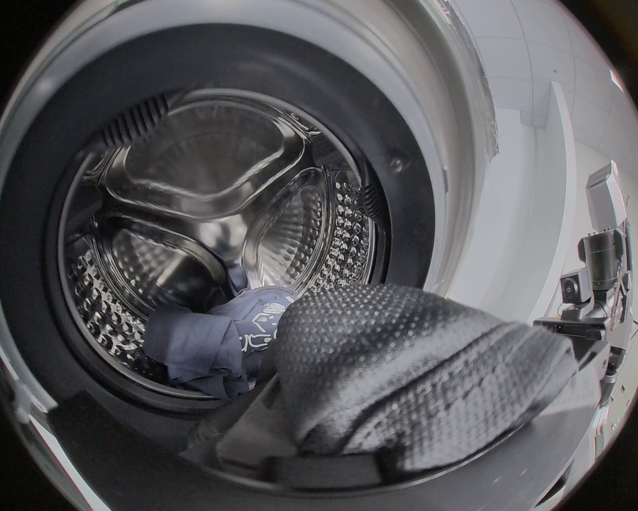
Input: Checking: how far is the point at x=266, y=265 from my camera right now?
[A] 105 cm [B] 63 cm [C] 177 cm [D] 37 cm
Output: [D] 37 cm
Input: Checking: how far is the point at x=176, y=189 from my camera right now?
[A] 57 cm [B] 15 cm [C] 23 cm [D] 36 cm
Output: [C] 23 cm
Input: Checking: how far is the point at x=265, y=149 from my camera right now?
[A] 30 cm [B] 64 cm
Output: [A] 30 cm
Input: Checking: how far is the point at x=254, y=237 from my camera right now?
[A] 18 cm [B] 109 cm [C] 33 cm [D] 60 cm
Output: [C] 33 cm
